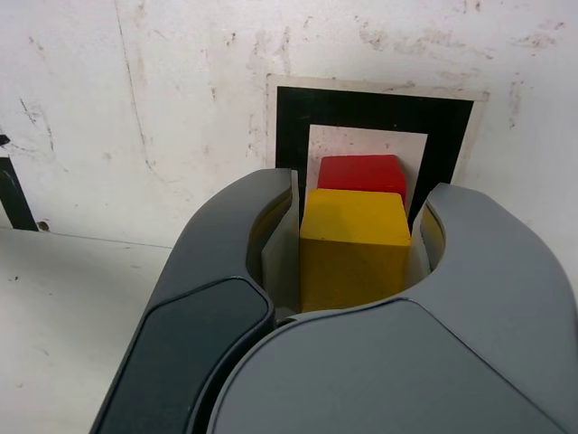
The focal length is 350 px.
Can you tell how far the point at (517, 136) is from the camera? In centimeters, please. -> 17.3 centimeters
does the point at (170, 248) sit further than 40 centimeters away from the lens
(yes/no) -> No
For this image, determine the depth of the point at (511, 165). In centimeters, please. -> 18.0 centimeters
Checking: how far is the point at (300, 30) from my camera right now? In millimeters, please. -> 163 millimeters
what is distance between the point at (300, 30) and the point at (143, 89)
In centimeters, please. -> 8.8 centimeters
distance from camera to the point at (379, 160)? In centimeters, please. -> 18.0 centimeters
